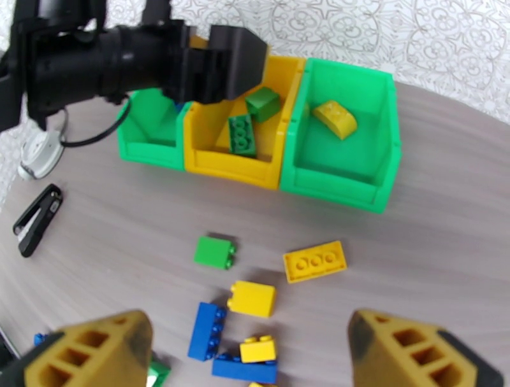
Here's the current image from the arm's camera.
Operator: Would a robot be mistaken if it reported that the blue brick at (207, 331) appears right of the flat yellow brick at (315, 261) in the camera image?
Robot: Yes.
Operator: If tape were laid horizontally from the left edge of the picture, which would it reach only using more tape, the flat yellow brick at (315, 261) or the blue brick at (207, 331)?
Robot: The flat yellow brick.
